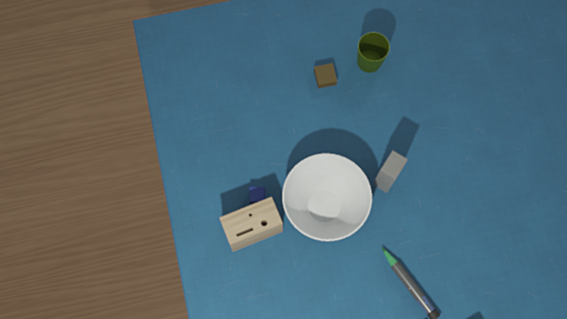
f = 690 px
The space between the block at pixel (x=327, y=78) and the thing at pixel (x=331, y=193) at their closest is 5.3 in.
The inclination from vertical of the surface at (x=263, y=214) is 89°.
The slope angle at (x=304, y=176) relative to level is 59°.
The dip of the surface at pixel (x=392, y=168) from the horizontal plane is 1°.
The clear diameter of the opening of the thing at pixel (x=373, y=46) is 1.8 in.
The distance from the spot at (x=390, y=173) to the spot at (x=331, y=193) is 4.4 in.
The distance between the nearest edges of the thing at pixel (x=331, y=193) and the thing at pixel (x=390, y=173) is 0.7 in.
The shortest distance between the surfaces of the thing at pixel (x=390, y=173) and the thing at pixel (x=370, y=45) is 5.9 in.
